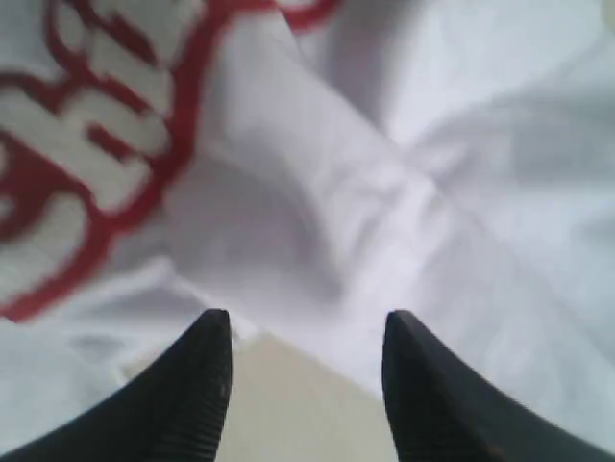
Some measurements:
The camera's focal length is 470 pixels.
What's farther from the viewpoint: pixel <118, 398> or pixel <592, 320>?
Pixel <592, 320> is further away.
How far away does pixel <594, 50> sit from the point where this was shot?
Its depth is about 22.2 cm.
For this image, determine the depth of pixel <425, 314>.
20.3 cm.
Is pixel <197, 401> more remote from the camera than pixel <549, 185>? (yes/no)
no
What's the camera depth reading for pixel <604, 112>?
Approximately 22.2 cm.
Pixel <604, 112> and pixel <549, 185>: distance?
approx 4.4 cm
